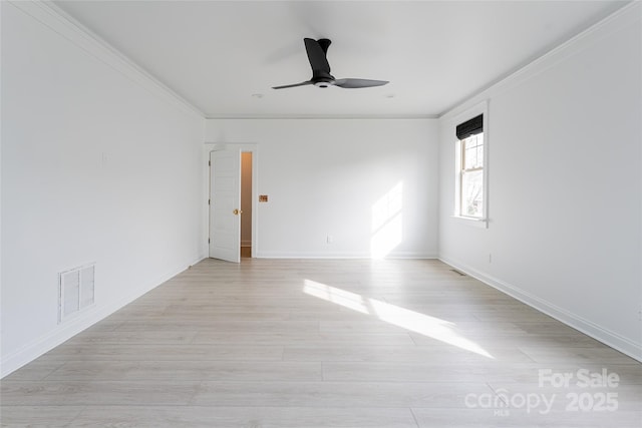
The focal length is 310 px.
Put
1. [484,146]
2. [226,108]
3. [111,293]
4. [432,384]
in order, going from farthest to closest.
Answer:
[226,108], [484,146], [111,293], [432,384]

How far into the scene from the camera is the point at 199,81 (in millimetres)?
4035

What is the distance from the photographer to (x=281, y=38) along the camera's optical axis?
2928mm

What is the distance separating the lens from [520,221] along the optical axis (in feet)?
11.7

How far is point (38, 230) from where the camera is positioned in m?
2.27

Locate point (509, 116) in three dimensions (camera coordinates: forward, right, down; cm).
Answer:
(376, 226, -117)

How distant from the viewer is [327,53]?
3.22m

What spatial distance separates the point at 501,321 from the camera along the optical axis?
9.61ft

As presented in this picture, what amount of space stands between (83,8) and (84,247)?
194 centimetres

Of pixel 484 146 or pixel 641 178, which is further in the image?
pixel 484 146

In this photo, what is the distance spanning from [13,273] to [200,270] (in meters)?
2.87

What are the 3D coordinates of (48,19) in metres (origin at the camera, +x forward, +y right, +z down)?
(2.36, -2.05, -1.47)

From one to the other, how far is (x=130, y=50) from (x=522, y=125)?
4.25 metres

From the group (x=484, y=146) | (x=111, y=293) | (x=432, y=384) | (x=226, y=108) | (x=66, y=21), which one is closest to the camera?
(x=432, y=384)

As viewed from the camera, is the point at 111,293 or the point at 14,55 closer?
the point at 14,55

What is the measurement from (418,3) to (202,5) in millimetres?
1672

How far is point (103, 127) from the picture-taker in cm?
299

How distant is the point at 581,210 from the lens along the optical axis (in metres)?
2.74

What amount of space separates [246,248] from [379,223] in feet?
10.4

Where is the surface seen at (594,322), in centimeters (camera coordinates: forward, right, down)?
(261, 228, 90)

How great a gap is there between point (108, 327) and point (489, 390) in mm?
3019

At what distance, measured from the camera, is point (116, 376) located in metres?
2.00

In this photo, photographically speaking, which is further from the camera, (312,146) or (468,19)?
(312,146)
